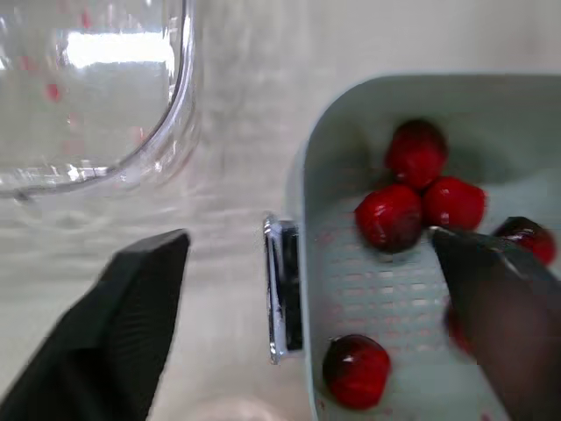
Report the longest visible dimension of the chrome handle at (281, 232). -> About 1.6 inches, I think.
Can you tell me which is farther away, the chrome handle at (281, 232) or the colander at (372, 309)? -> My answer is the colander.
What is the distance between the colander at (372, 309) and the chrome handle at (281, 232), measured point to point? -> I get 3.3 inches.
